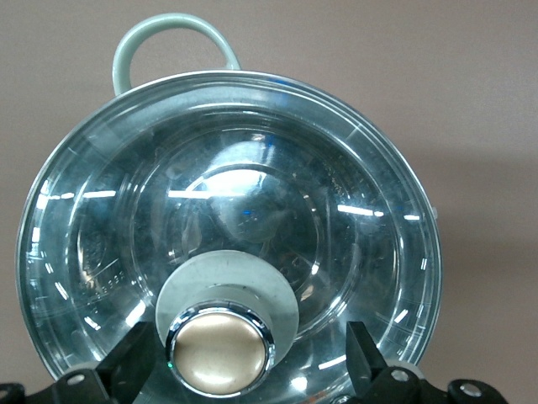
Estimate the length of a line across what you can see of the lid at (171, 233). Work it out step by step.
True size ≈ 22.7 cm
Opposite edges: (21, 226), (438, 246)
Size in the image = √((438 − 21)² + (246 − 226)²) = 417 px
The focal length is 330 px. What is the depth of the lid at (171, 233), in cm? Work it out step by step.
Depth = focal length × true size ÷ size in the image = 330 × 22.7 ÷ 417 = 18.0 cm
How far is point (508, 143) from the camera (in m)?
0.303
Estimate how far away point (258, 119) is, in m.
0.174
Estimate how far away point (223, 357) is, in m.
0.131
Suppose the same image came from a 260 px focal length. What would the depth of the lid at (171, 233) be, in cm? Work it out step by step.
Depth = focal length × true size ÷ size in the image = 260 × 22.7 ÷ 417 = 14.2 cm
